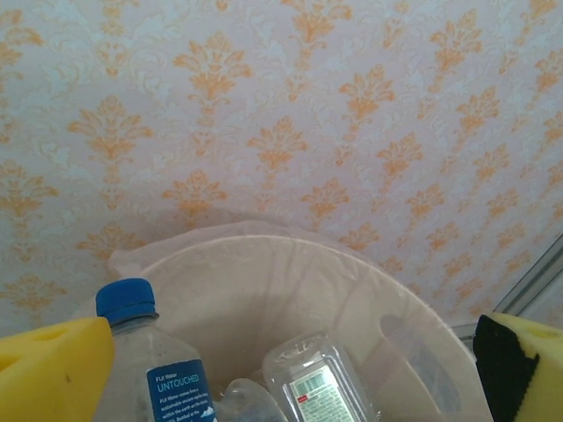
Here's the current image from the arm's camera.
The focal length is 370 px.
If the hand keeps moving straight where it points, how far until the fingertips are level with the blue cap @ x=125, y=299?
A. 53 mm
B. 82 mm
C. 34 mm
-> B. 82 mm
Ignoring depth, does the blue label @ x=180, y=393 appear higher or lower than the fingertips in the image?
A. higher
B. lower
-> B. lower
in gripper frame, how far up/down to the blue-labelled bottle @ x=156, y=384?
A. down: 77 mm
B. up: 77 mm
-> A. down: 77 mm
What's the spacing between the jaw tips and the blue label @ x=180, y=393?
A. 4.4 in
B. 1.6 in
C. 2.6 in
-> A. 4.4 in
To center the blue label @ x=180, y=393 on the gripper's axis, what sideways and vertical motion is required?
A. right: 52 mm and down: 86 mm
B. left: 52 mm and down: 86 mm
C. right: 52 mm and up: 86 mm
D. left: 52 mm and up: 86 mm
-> B. left: 52 mm and down: 86 mm
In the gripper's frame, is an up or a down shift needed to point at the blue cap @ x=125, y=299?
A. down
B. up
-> A. down
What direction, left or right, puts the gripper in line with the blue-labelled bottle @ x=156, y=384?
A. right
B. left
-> B. left
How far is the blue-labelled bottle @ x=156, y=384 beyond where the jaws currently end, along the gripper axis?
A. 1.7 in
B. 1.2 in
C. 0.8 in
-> A. 1.7 in
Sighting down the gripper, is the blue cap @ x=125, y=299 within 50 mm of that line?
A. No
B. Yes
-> A. No
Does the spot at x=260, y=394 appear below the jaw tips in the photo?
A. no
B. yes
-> B. yes
